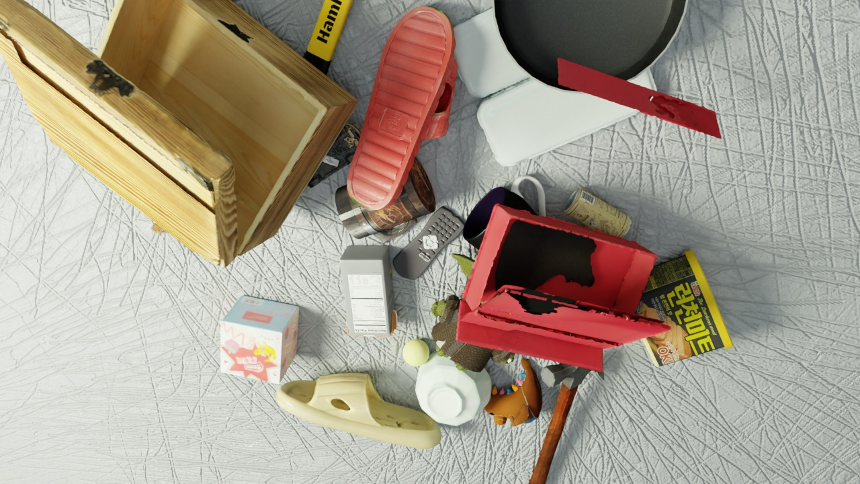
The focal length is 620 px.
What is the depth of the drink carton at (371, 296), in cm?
88.1
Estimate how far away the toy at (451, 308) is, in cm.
86.1
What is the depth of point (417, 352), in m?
0.900
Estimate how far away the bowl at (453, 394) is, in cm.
91.5
